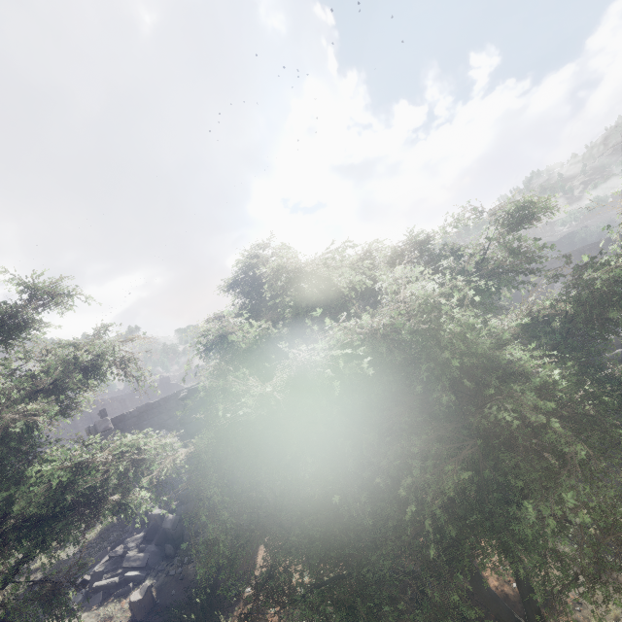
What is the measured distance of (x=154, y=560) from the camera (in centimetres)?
1001

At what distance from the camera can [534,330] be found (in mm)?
3303

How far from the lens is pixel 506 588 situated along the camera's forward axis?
6250mm

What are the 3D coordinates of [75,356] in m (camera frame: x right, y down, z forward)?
(-4.89, 0.94, 6.46)

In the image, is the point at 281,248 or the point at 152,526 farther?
the point at 152,526

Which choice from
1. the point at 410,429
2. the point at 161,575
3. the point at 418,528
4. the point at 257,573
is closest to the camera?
the point at 410,429

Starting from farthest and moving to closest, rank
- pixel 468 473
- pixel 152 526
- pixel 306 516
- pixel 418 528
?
pixel 152 526 > pixel 306 516 > pixel 418 528 > pixel 468 473

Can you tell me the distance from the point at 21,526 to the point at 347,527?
15.6 feet

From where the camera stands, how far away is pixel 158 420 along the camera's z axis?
645 inches

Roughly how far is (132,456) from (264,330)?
2.83 m

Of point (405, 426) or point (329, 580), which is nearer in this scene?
point (405, 426)

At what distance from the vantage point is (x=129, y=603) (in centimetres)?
812

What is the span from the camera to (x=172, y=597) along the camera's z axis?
8562mm

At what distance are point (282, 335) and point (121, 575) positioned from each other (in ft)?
36.6

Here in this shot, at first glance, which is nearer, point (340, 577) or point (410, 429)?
point (410, 429)

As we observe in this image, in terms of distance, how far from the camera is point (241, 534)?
5031 mm

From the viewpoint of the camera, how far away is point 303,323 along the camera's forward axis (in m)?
4.67

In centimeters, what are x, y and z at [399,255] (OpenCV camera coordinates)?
(182, -114, 636)

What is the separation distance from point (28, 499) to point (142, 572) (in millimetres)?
8044

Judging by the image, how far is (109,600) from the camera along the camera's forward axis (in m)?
8.97

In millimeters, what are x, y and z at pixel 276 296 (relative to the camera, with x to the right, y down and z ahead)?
(-936, -382, 8438)

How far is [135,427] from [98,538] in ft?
15.1

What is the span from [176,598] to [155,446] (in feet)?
21.3
